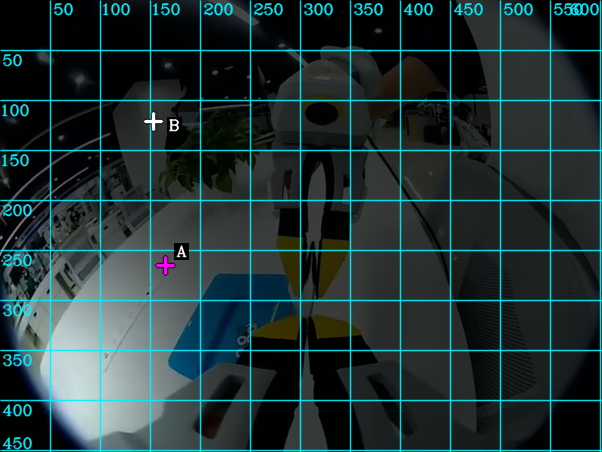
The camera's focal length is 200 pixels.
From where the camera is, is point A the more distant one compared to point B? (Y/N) N
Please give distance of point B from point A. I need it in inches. 128
